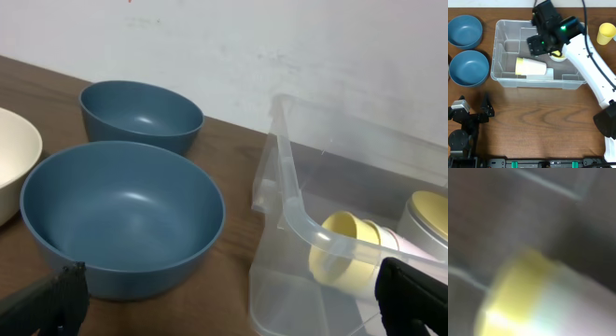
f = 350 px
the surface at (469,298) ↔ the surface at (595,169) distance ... 6.3in
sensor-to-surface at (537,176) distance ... 12.4in
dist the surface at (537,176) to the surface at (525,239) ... 2.2in
